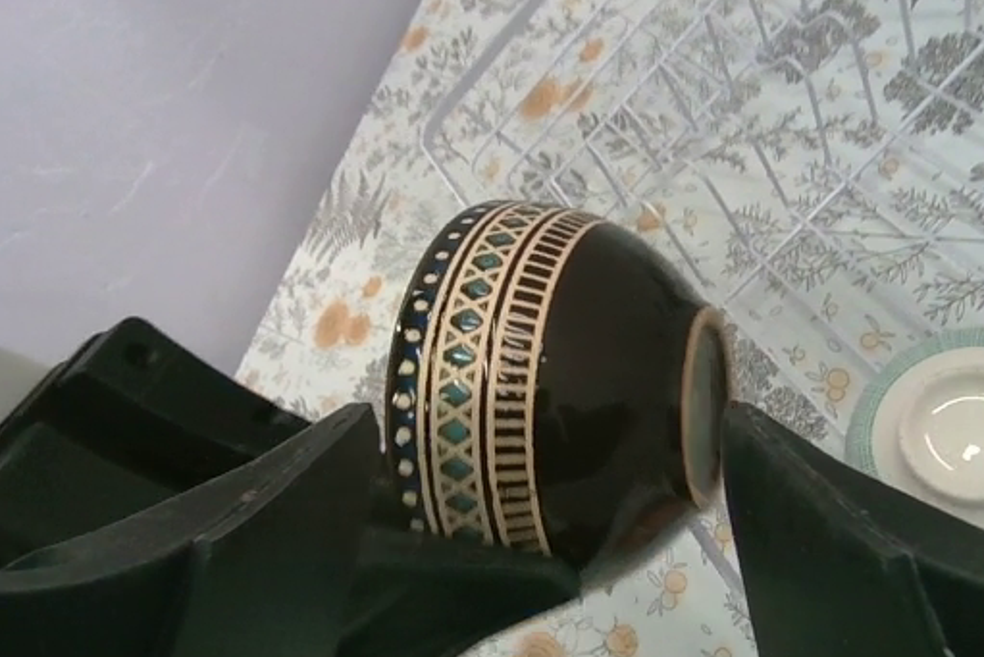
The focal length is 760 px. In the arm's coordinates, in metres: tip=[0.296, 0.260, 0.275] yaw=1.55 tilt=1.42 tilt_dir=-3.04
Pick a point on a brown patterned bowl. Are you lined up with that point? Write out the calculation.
Brown patterned bowl: at (557, 401)
Going straight down, the gripper lands at: (591, 442)
Gap right in the picture ≈ -0.003 m
Gap up in the picture ≈ 0.008 m
Picture right, in the arm's axes = (cos(yaw), sin(yaw)) = (cos(1.55), sin(1.55)) = (0.021, 1.000)
Picture up, in the arm's axes = (-sin(yaw), cos(yaw)) = (-1.000, 0.021)
Move = gap right × picture right + gap up × picture up = -0.003 × (0.021, 1.000) + 0.008 × (-1.000, 0.021) = (-0.008, -0.003) m
Goal = tip + move = (0.296, 0.260) + (-0.008, -0.003) = (0.288, 0.257) m
Length of the move = √((-0.008)² + (-0.003)²) = 0.009 m
Lined up (within 0.02 m)? 0.009 < 0.02, so yes
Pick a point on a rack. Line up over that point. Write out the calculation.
Rack: at (873, 141)
Going straight down, the gripper lands at: (591, 442)
Gap right in the picture ≈ 0.035 m
Gap up in the picture ≈ 0.228 m
Picture right, in the arm's axes = (cos(yaw), sin(yaw)) = (cos(1.55), sin(1.55)) = (0.021, 1.000)
Picture up, in the arm's axes = (-sin(yaw), cos(yaw)) = (-1.000, 0.021)
Move = gap right × picture right + gap up × picture up = 0.035 × (0.021, 1.000) + 0.228 × (-1.000, 0.021) = (-0.227, 0.040) m
Goal = tip + move = (0.296, 0.260) + (-0.227, 0.040) = (0.069, 0.300) m
Length of the move = √((-0.227)² + 0.040²) = 0.230 m
Lined up already (within 0.02 m)? 0.230 ≥ 0.02, so no
